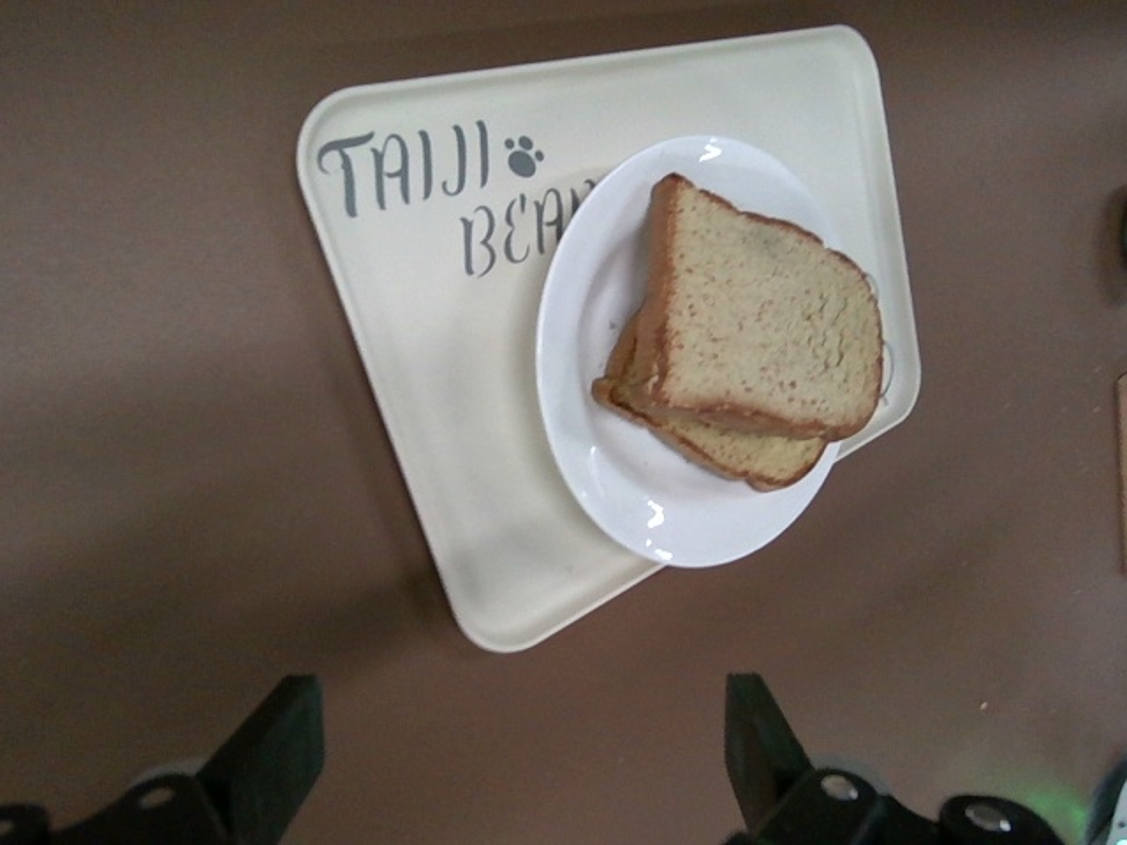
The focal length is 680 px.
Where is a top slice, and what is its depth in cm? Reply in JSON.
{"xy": [758, 317], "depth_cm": 32.7}
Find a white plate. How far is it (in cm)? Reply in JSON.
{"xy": [678, 514], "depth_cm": 38.0}
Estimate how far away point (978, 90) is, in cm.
51.8
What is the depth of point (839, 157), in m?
0.437
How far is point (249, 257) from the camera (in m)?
0.270
